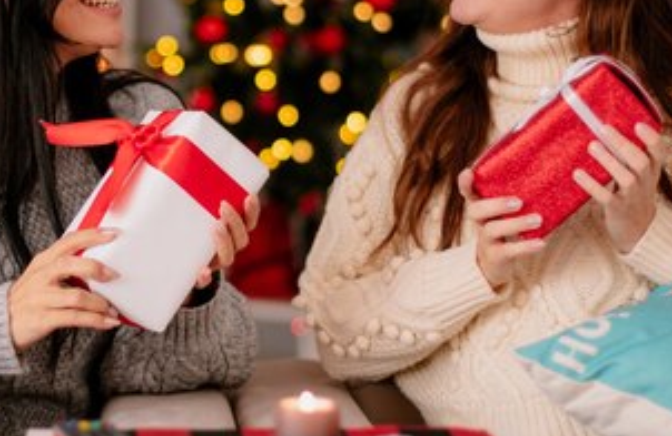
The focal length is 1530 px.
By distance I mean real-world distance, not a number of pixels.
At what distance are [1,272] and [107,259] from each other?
0.36m

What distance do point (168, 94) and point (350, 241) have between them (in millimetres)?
359

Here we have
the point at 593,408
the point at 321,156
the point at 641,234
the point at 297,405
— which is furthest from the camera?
the point at 321,156

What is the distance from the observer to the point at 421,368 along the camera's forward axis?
7.04ft

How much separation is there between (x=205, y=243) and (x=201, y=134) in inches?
5.0

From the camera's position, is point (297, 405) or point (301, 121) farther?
point (301, 121)

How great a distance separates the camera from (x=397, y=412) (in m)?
2.19

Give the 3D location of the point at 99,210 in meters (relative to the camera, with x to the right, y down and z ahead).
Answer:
(-0.27, -0.01, 1.71)

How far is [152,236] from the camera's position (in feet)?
5.55

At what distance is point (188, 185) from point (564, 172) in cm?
46

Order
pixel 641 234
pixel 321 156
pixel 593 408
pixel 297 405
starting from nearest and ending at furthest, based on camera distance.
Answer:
pixel 297 405 < pixel 593 408 < pixel 641 234 < pixel 321 156

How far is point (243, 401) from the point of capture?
6.84 ft

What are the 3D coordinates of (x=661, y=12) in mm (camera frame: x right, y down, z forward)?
(465, -294, 2212)

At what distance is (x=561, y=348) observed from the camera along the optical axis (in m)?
1.69

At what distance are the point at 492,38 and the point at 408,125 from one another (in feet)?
0.56

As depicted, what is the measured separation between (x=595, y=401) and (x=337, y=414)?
42cm

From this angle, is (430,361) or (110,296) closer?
(110,296)

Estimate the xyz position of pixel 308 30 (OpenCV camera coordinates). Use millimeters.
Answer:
(-73, -497, 4036)

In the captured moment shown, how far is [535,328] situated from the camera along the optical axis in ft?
6.73

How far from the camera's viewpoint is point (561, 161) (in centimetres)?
183

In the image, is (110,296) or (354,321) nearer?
(110,296)

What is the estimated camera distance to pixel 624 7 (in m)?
2.15

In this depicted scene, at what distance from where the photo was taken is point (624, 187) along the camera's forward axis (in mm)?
1863
